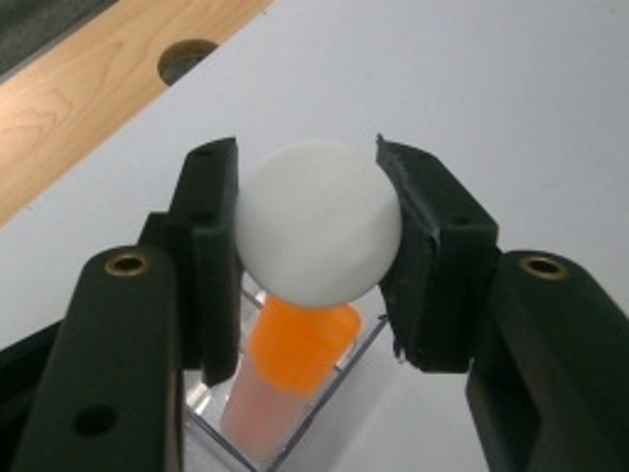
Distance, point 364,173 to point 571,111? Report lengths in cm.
My estimate is 30.0 centimetres.
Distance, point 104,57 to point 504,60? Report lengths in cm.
My estimate is 26.9 centimetres.
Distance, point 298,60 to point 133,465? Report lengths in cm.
My estimate is 32.5 centimetres.
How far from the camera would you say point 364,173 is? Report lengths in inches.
Roughly 3.8 inches from the viewpoint.
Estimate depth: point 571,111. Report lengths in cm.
I'd estimate 34.7 centimetres.
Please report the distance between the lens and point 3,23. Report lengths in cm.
It's roughly 121.8 centimetres from the lens.
